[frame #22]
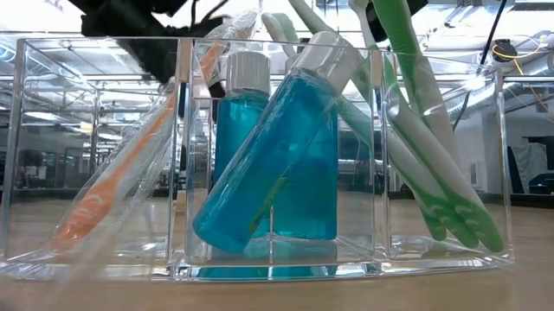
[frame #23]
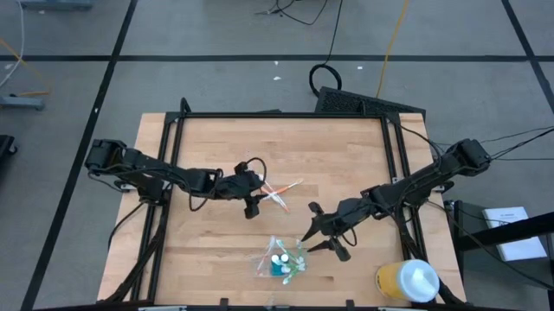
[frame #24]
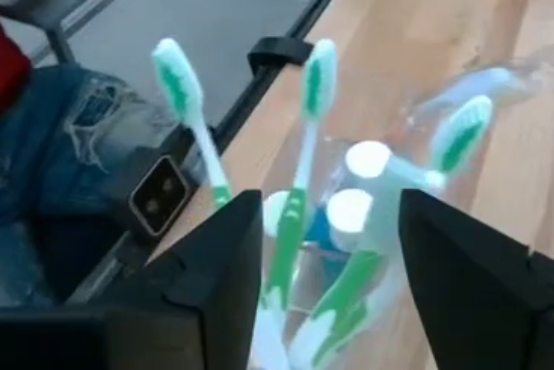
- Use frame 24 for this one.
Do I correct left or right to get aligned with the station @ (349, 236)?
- From what I can see, right.
